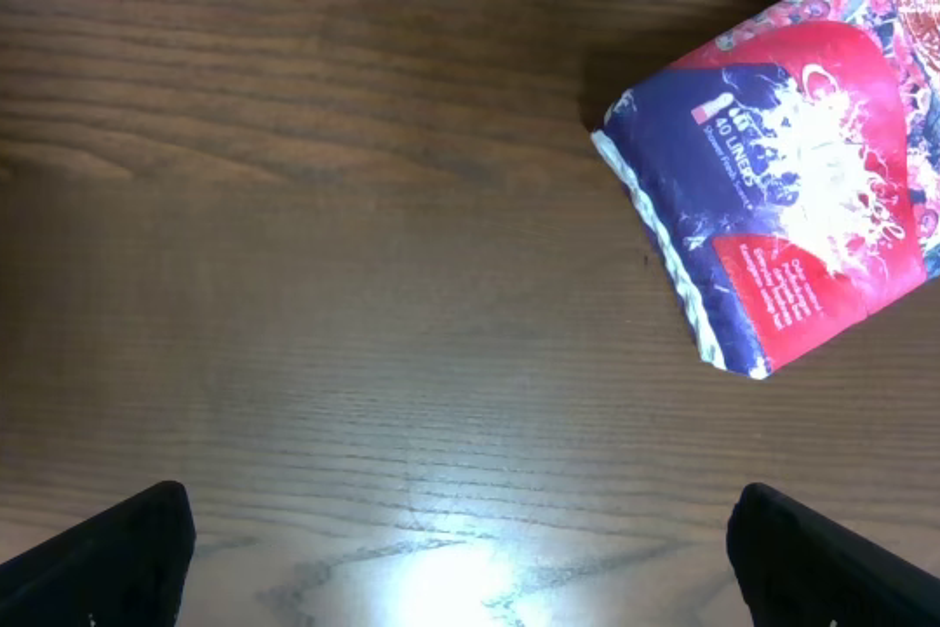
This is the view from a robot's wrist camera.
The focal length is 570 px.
(1) What translation of the gripper, in its own frame, lands the fingertips on the purple pack near (803, 166)? Give it in centimeters. No need to be exact.
Solution: Right: 13 cm / up: 3 cm / forward: 15 cm
